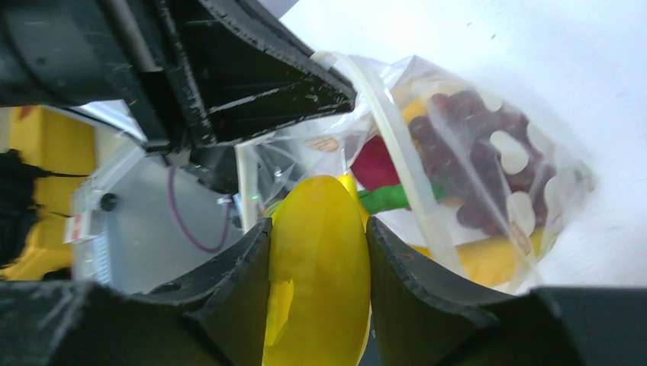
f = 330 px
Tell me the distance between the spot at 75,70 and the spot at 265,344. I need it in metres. 0.130 m
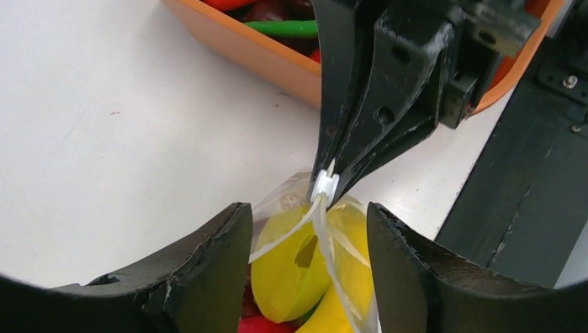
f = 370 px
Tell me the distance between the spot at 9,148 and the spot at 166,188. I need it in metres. 0.216 m
